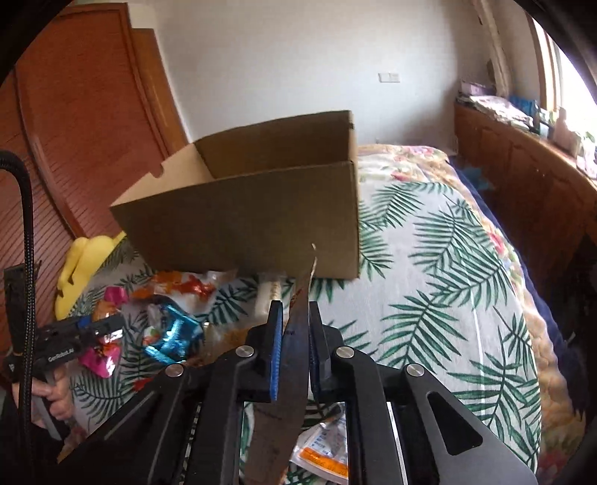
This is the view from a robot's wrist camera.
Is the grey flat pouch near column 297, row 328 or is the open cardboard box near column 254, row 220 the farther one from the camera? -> The open cardboard box lies farther out.
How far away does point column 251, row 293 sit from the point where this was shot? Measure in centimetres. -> Maybe 24cm.
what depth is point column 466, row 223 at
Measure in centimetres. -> About 24cm from the camera.
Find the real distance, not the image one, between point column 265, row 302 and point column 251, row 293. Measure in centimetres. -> Estimated: 4cm.
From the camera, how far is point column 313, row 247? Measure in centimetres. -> Point column 313, row 247 sits about 20cm away.
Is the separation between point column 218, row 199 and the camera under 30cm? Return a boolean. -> true
